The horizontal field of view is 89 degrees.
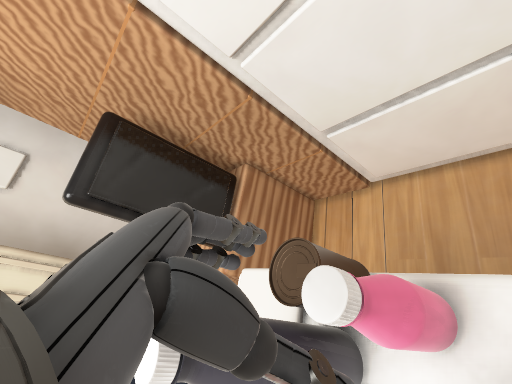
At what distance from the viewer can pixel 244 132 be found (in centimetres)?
93.4

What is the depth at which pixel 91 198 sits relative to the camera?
0.737 meters

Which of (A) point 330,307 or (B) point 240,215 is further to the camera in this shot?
(B) point 240,215

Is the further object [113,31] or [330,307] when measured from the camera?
[113,31]

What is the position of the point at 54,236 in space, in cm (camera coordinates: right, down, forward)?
(-95.5, 21.1, 123.2)

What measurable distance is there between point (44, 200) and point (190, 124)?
0.872 meters

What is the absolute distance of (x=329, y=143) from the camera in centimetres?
94.9

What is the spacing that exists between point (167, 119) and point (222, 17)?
452 millimetres

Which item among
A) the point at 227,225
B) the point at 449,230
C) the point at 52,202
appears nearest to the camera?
the point at 227,225

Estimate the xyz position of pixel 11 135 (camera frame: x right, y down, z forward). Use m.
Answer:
(-1.136, -0.263, 1.209)

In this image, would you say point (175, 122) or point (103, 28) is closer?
point (103, 28)

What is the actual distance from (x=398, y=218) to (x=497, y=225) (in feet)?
0.950

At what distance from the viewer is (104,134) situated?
2.610ft

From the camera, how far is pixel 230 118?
875 mm

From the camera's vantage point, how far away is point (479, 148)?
832mm

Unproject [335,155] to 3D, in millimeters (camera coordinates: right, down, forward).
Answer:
(312, -143, 1021)

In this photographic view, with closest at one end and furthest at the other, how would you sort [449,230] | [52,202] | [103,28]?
[103,28], [449,230], [52,202]

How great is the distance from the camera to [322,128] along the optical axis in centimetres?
86.1

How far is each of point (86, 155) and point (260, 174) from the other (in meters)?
0.649

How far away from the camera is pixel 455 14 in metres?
0.500

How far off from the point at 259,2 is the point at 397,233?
900 millimetres

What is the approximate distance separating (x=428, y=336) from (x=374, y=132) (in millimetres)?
759

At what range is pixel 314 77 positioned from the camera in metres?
0.682
